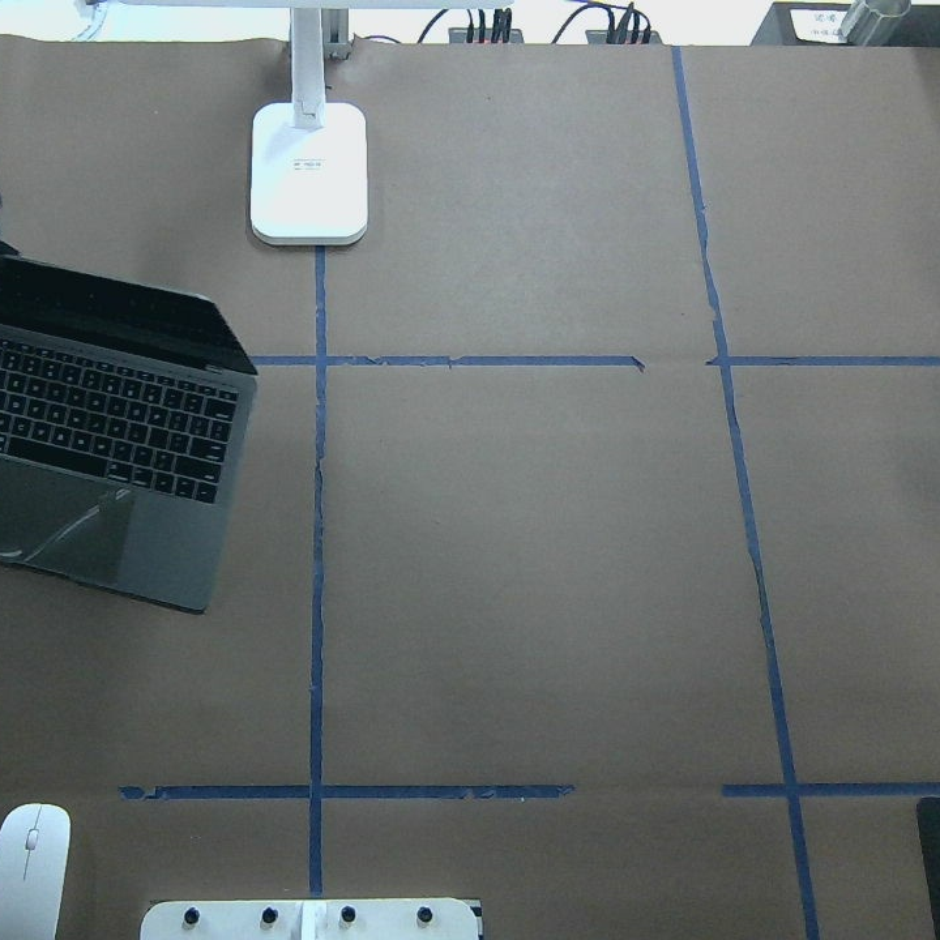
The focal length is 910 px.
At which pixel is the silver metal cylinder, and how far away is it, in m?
(867, 22), 1.069 m
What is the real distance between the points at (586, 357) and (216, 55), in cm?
54.0
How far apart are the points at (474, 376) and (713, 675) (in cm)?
34.7
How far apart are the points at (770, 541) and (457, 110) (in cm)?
56.1
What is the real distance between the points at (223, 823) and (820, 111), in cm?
96.8
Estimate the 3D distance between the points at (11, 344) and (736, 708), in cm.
71.5
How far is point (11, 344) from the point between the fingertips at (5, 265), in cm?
20.2
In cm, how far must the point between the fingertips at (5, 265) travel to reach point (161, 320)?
20.2
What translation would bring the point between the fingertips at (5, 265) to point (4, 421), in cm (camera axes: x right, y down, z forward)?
-7.0, 9.8, 18.7
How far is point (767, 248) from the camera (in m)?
0.945
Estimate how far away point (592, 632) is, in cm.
80.2
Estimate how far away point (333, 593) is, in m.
0.816
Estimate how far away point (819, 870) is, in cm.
73.9
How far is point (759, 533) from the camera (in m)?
0.836
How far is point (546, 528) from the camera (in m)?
0.836
